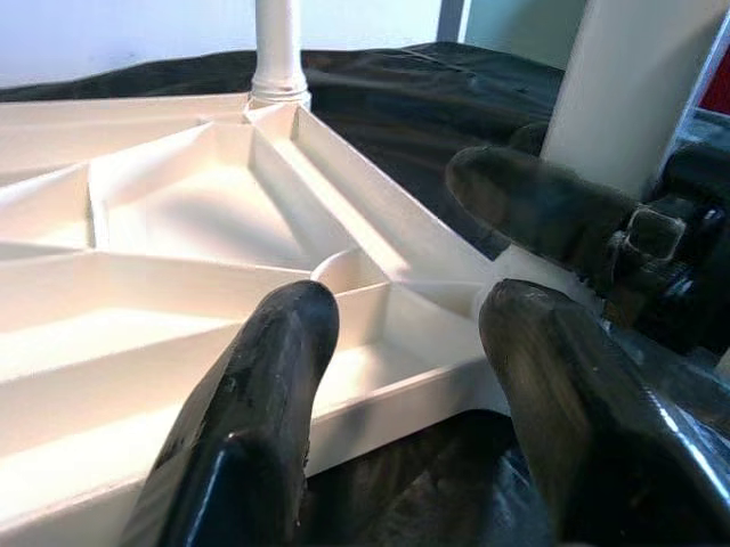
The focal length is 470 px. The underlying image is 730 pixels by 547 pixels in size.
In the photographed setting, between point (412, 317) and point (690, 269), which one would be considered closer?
point (690, 269)

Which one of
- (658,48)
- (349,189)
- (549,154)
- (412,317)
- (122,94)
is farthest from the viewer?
(122,94)

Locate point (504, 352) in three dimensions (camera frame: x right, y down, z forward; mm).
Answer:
(26, 15, 88)

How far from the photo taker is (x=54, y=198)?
8.68 inches

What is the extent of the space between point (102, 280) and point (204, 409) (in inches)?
5.53

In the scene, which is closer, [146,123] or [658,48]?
[658,48]

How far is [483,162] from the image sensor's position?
137mm

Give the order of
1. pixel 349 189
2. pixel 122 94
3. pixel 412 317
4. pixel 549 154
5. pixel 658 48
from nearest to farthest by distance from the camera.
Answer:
pixel 658 48 < pixel 549 154 < pixel 412 317 < pixel 349 189 < pixel 122 94

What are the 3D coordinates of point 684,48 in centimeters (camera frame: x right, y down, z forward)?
(7.2, -5.1, 10.5)

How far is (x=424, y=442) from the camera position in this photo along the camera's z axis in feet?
0.51

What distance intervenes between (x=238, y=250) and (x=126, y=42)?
41.4 cm

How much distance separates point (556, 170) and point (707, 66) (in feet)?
0.13

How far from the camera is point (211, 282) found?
18.0 cm

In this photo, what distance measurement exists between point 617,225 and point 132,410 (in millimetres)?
147

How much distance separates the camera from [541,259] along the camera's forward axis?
0.464 feet

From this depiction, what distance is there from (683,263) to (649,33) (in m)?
0.06

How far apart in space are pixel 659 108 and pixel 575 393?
87 mm

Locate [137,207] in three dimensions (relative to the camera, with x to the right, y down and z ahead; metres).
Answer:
(-0.126, -0.035, 0.253)

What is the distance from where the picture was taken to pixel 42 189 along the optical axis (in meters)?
0.22

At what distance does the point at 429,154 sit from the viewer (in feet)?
1.24

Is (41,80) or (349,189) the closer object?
(349,189)

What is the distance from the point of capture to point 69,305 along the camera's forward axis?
174 millimetres

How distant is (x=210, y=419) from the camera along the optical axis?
6.0cm
